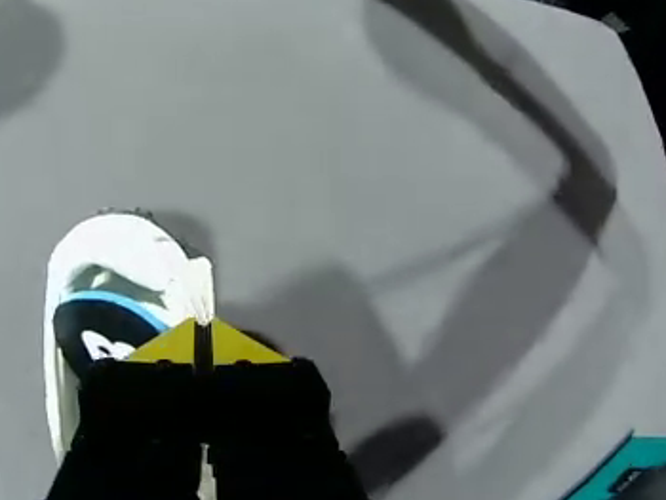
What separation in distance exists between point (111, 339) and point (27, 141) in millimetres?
187

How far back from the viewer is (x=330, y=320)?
28.1cm

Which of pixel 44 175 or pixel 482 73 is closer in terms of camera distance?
pixel 44 175

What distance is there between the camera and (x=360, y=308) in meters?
0.290

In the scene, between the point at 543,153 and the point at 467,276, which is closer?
the point at 467,276

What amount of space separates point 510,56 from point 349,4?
0.207 meters

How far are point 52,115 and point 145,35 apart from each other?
0.334ft

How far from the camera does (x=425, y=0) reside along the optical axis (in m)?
0.369

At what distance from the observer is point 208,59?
0.278 metres

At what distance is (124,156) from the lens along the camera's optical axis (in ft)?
0.811

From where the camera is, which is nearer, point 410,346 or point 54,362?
point 54,362

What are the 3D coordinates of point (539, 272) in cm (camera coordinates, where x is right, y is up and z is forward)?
(20.4, -3.0, 35.8)

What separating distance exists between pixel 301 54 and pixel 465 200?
18.7 centimetres

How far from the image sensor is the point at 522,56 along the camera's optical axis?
0.408 m

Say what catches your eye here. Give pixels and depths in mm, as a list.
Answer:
- white shoe (113,293): 139 mm

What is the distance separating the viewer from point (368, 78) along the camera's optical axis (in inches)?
12.74

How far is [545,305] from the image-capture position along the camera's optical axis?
14.00 inches

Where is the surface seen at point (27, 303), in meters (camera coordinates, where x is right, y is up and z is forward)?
(-0.196, -0.045, 0.211)
